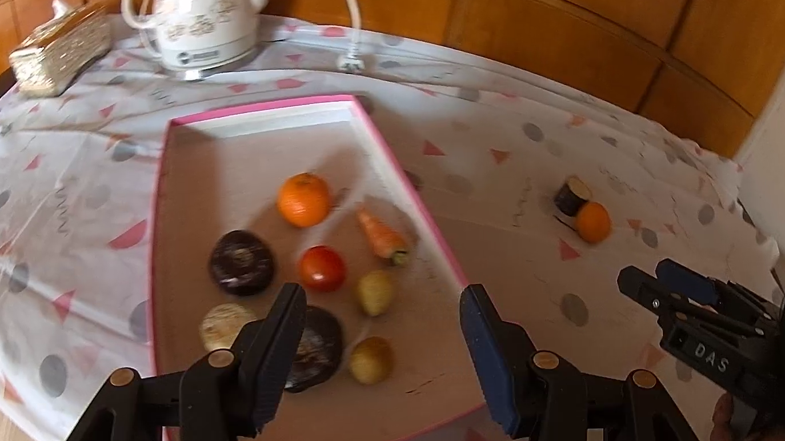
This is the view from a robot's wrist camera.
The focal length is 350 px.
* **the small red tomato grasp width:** 1.1 inches
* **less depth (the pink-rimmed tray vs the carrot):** the carrot
